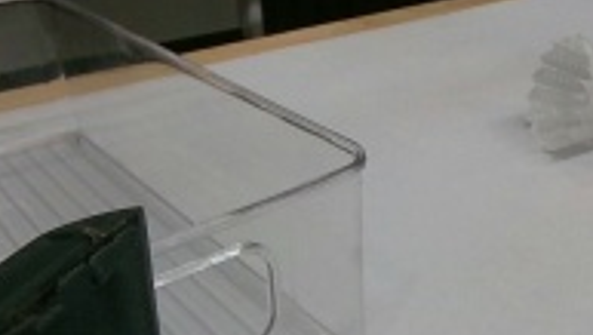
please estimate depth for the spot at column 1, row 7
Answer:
The depth is 353 mm.
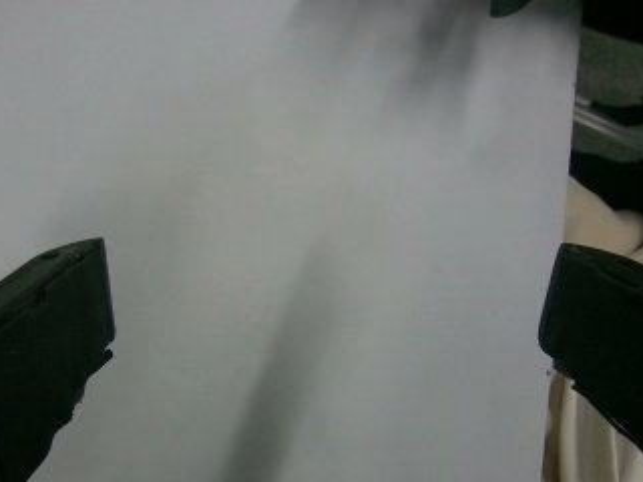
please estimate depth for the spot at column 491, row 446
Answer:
The depth is 191 mm.
